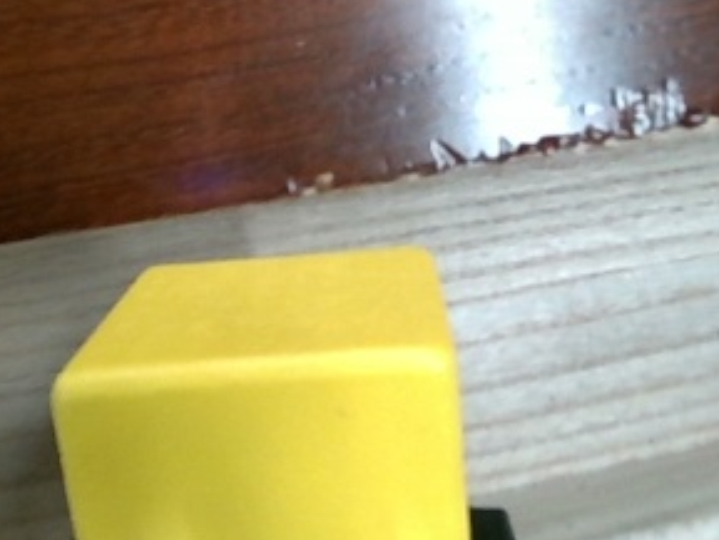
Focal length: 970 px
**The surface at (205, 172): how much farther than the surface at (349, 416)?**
The surface at (205, 172) sits 4.7 cm further back.

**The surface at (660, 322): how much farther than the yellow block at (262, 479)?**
The surface at (660, 322) sits 15.1 cm further back.

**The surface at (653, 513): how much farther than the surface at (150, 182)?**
The surface at (653, 513) sits 8.3 cm further back.

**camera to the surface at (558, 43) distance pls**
That's 16.9 cm.

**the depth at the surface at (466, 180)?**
About 25.8 cm from the camera.

